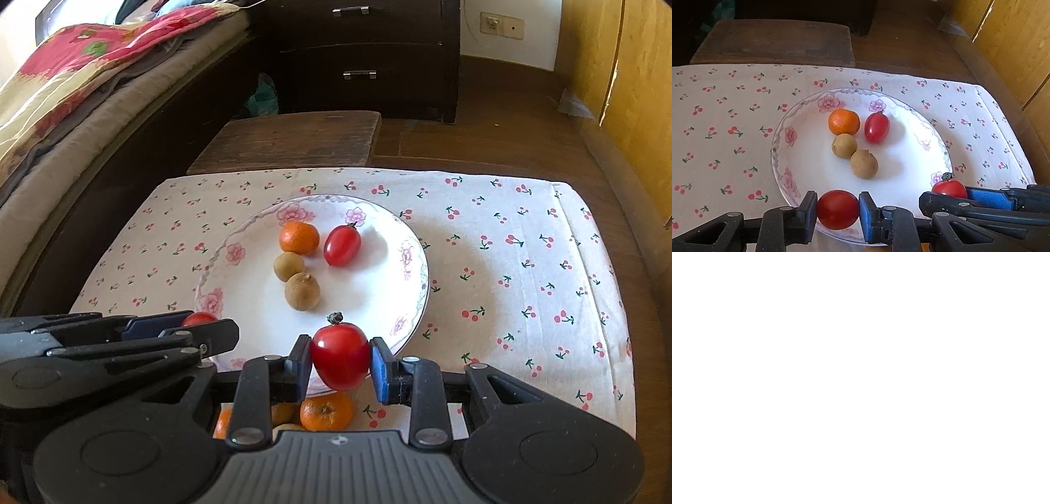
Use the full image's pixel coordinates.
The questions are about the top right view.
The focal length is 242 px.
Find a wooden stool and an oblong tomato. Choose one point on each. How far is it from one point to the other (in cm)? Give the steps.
Wooden stool: pixel (777, 42), depth ~ 37.9 cm
Oblong tomato: pixel (877, 128), depth ~ 26.1 cm
Gap in the image plane ~ 21.5 cm
Depth gap = 37.9 - 26.1 = 11.8 cm
Distance = sqrt(gap in the image plane**2 + depth gap**2) = sqrt(21.5**2 + 11.8**2) = 24.5 cm
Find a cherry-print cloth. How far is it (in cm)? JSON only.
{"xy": [690, 130], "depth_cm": 24.6}
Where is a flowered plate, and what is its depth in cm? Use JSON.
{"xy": [790, 137], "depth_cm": 24.1}
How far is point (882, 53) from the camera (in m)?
0.865
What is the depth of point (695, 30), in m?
0.493
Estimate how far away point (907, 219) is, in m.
0.093
